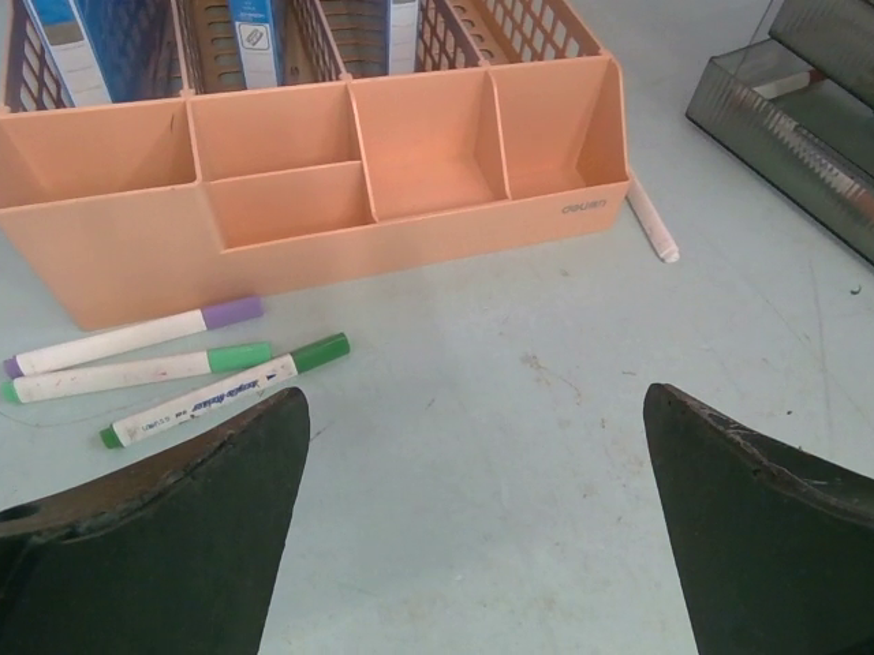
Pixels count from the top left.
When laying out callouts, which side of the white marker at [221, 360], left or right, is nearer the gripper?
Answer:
right
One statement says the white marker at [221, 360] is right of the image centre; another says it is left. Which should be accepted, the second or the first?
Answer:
the second
